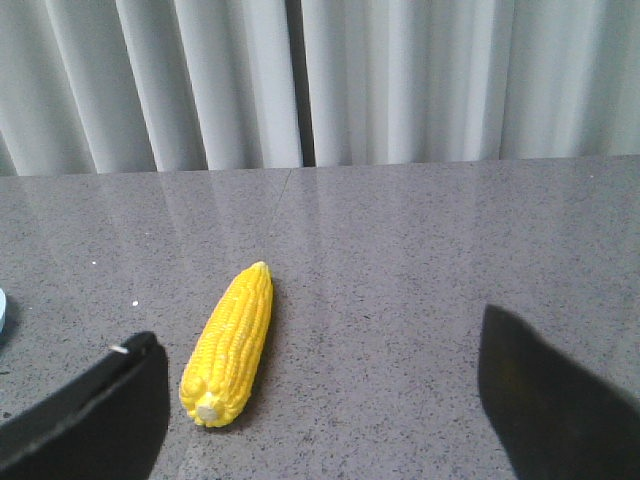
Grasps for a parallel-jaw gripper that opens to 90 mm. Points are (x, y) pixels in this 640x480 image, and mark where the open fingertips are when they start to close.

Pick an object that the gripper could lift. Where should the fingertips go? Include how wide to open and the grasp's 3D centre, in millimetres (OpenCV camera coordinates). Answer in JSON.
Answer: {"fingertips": [[198, 328], [291, 328]], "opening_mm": 81, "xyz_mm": [-61, 85, 422]}

